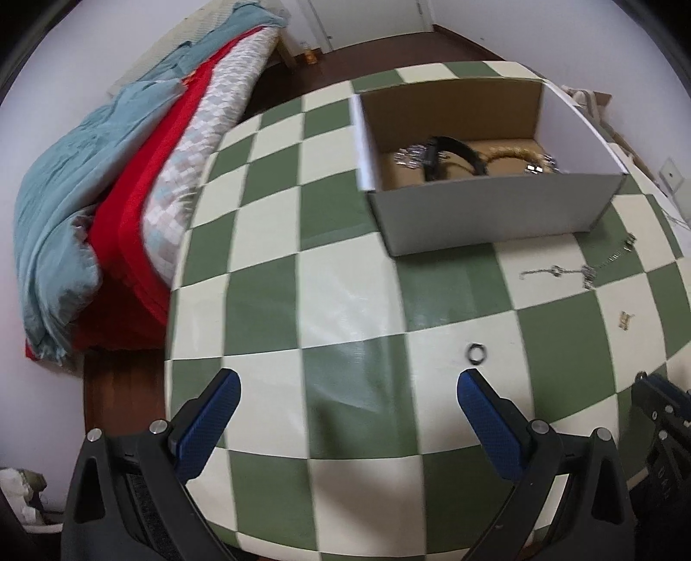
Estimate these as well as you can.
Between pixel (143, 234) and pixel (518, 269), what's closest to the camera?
It looks like pixel (518, 269) is nearer.
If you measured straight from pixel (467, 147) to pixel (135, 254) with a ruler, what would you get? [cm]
approx 44.3 centimetres
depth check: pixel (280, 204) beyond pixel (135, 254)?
no
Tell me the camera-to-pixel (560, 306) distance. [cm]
About 14.0 centimetres.
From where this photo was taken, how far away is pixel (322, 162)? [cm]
Pixel (322, 162) sits about 25.3 centimetres away.
